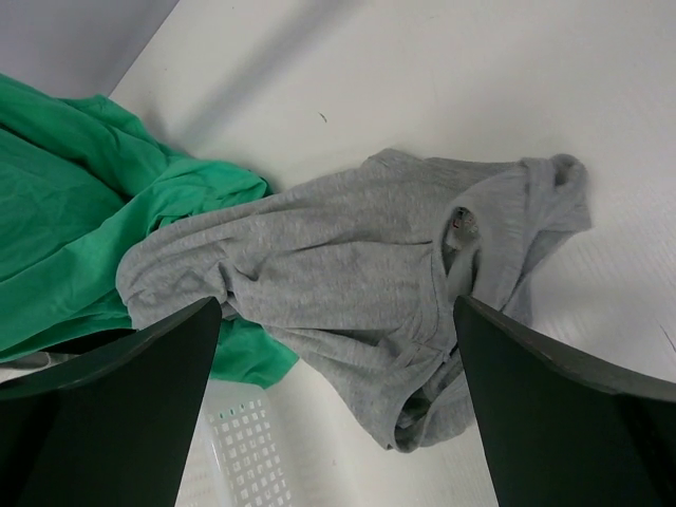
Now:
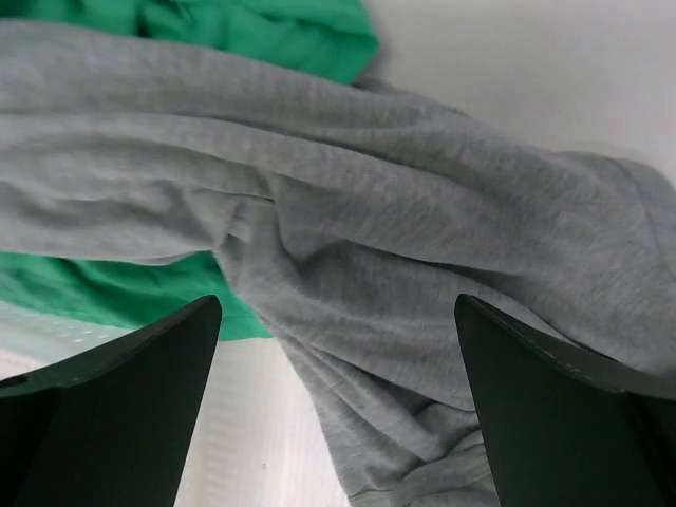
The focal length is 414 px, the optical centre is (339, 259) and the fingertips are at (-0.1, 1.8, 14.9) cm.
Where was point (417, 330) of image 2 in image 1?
[339, 291]
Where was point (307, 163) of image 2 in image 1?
[227, 229]
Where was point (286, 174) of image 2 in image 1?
[222, 238]
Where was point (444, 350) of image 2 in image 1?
[361, 295]
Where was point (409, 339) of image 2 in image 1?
[340, 299]
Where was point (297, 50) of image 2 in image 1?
[230, 202]
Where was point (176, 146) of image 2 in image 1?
[182, 249]
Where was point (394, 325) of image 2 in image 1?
[327, 295]
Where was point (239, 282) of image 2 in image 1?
[241, 309]
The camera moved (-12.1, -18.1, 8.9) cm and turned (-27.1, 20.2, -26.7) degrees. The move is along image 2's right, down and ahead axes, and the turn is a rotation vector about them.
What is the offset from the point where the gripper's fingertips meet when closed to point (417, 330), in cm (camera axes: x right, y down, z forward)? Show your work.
Match in image 1: (339, 291)
Lens distortion: small
Without the rotation = (339, 291) rotated by (27.1, -20.2, 26.7) degrees = (217, 44)
Shift in y = 44 - 330 = -286 px
Pixels from centre = 44 - 259 = -215 px
Depth = (focal length * move down - pixels from centre * move ahead) / shift = (414 * (-18.1) - (-215) * 8.9) / (-286) = (-7493.4 - (-1913.5)) / (-286) = -5579.9 / (-286) = 19.5 cm
Right of the camera = (x - centre x) * depth / focal length = (417 - 339) * 19.5 / 414 = 3.7 cm
Down from the camera = (y - centre y) * depth / focal length = (330 - 259) * 19.5 / 414 = 3.3 cm
From the fingertips = (right, down, depth) - fingertips = (3.7, 3.3, 19.5) - (-0.1, 1.8, 14.9) = (3.8, 1.5, 4.6) cm
Is that point where the fingertips would close? no
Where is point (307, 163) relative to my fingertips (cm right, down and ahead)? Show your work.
Match in image 1: (227, 229)
Lens distortion: small
Without the rotation = (227, 229) rotated by (27.1, -20.2, 26.7) degrees = (97, -134)
Shift in y = -134 - 163 = -297 px
Pixels from centre = -134 - 259 = -393 px
Depth = (focal length * move down - pixels from centre * move ahead) / shift = (414 * (-18.1) - (-393) * 8.9) / (-297) = (-7493.4 - (-3497.7)) / (-297) = -3995.7 / (-297) = 13.5 cm
Right of the camera = (x - centre x) * depth / focal length = (307 - 339) * 13.5 / 414 = -1.0 cm
Down from the camera = (y - centre y) * depth / focal length = (163 - 259) * 13.5 / 414 = -3.1 cm
From the fingertips = (right, down, depth) - fingertips = (-1.0, -3.1, 13.5) - (-0.1, 1.8, 14.9) = (-0.9, -4.9, -1.4) cm
Is that point where the fingertips would close? no
